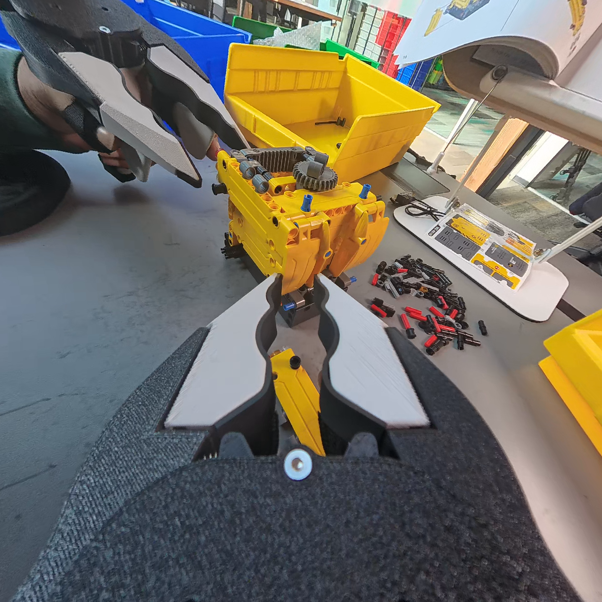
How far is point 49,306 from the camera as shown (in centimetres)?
17.6

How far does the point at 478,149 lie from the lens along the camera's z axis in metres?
3.546

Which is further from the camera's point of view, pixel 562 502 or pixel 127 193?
pixel 127 193

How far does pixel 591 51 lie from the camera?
8.13 inches

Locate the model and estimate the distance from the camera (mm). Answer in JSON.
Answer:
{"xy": [303, 224], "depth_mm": 137}

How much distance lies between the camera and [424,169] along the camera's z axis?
0.518m

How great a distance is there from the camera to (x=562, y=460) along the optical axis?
0.615ft

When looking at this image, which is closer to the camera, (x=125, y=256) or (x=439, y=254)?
(x=125, y=256)

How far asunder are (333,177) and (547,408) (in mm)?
260

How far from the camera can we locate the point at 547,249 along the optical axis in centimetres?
33.5

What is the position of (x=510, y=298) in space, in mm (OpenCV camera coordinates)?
(246, -3, 296)

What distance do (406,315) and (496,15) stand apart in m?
0.259

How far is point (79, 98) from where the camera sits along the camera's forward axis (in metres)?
0.154

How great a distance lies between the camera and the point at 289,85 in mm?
428

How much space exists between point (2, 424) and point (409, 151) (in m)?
0.684

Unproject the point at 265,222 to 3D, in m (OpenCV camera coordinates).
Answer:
(-0.021, -0.046, 0.147)

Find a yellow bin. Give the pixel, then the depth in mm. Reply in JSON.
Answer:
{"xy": [325, 107], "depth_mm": 524}

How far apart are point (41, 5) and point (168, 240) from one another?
0.151 m

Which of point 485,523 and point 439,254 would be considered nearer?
point 485,523
